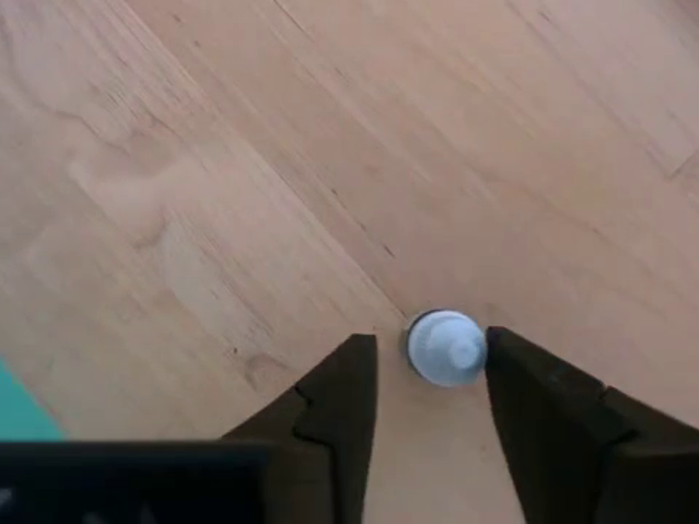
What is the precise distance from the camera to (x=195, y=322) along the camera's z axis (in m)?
0.14

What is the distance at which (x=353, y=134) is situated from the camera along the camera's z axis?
0.14 metres

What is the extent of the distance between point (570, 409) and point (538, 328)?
7.6cm

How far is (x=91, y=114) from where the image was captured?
0.15 metres

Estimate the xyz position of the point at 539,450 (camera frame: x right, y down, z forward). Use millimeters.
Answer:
(31, 31, 75)

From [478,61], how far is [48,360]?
0.510ft

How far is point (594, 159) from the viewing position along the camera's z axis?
14.2 centimetres

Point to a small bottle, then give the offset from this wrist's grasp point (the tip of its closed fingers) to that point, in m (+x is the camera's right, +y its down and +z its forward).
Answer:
[446, 350], offset (0.003, 0.001, -0.004)

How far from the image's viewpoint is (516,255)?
13.9cm

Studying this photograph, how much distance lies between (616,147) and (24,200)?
0.18 m

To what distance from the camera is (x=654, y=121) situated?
0.14 meters

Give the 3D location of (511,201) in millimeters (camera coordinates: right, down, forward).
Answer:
(50, -18, 141)

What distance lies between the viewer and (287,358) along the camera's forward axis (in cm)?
13.8

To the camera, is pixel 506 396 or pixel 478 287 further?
pixel 478 287

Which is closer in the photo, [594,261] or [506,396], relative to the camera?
[506,396]

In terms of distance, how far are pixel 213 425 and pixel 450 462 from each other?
0.223ft

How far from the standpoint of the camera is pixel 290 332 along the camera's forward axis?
13.8 cm

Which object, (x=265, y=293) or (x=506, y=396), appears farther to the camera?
(x=265, y=293)
